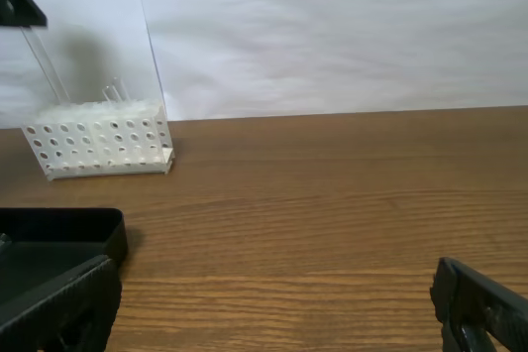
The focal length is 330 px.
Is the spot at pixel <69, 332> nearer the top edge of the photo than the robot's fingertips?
no
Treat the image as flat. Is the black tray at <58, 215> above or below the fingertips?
above
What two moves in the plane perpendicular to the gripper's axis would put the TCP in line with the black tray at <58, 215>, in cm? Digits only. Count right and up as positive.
(-23.4, -12.6)
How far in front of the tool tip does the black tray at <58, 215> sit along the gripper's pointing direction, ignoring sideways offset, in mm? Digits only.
205
